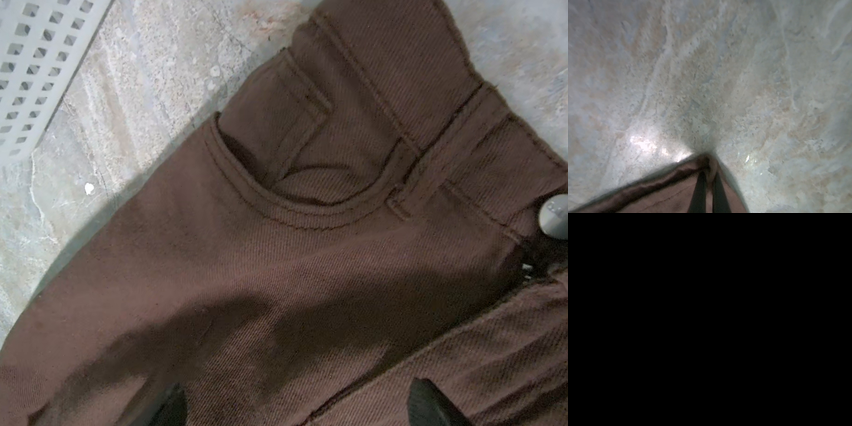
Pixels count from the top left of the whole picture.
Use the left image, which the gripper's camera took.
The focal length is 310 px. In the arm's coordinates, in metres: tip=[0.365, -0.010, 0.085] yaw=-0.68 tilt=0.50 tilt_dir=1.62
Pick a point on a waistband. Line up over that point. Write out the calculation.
Waistband: pixel (432, 65)
Where the gripper would land: (332, 319)
Error right in the picture: about 0.038 m
Error up in the picture: about 0.101 m
Picture right, in the arm's axes = (cos(yaw), sin(yaw)) = (cos(-0.68), sin(-0.68)) = (0.778, -0.629)
Picture up, in the arm's axes = (-sin(yaw), cos(yaw)) = (0.629, 0.778)
Move = error right * picture right + error up * picture up = 0.038 * (0.778, -0.629) + 0.101 * (0.629, 0.778) = (0.093, 0.055) m
Target = tip + move = (0.365, -0.010) + (0.093, 0.055) = (0.458, 0.045) m
Distance to move = sqrt(0.093^2 + 0.055^2) = 0.108 m
Lined up before the move (within 0.02 m)? 0.108 >= 0.02, so no
